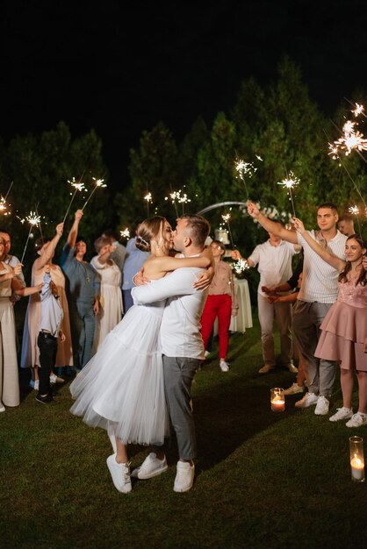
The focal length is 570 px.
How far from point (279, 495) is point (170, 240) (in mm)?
2235

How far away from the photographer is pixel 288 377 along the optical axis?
26.7 feet

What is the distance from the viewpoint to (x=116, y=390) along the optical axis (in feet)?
14.6

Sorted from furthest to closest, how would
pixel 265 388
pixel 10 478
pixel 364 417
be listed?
1. pixel 265 388
2. pixel 364 417
3. pixel 10 478

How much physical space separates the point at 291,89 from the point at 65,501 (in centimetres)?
1898

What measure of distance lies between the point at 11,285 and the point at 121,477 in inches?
130

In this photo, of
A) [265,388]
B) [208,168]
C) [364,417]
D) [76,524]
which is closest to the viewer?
[76,524]

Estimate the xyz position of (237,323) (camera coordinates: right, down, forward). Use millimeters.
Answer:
(1111, 1002, 11711)

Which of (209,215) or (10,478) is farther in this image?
(209,215)

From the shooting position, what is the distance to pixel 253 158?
60.4 feet

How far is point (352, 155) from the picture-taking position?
60.8 feet

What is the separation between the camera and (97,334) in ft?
29.7

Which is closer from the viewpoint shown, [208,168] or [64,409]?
[64,409]

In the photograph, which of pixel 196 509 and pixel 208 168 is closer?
pixel 196 509

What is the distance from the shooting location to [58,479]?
4.84 meters

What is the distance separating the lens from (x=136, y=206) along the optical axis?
2081cm

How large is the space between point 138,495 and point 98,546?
0.75 metres

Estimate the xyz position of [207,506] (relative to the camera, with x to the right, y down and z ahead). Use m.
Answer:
(0.18, 1.74, 4.27)

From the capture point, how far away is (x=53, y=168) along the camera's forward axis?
2295cm

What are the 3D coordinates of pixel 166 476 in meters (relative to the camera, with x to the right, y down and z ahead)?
(-0.14, 1.71, 4.82)

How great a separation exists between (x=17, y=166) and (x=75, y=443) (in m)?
19.3

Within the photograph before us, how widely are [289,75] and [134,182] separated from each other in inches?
271

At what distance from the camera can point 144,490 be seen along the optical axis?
4562 millimetres
